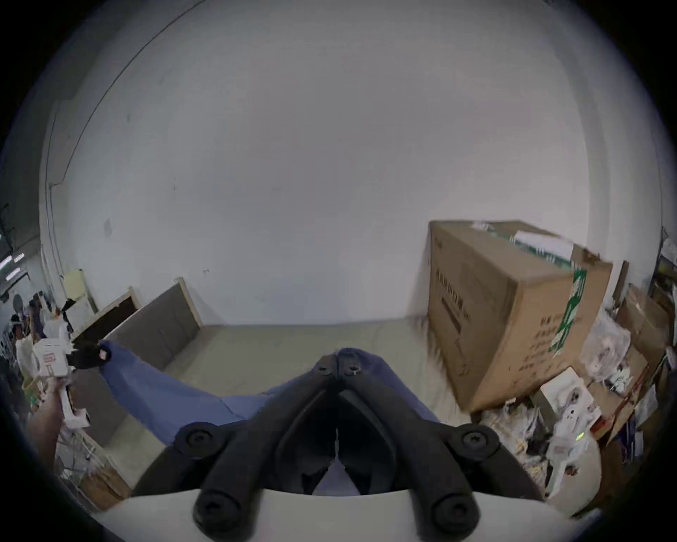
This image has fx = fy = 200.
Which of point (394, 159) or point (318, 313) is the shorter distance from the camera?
point (394, 159)
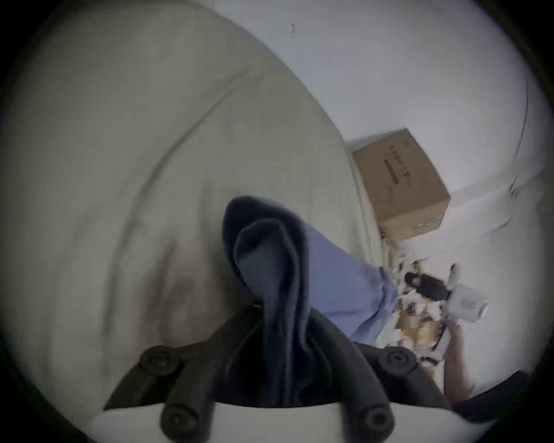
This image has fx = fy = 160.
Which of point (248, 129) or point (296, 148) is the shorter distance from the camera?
point (248, 129)
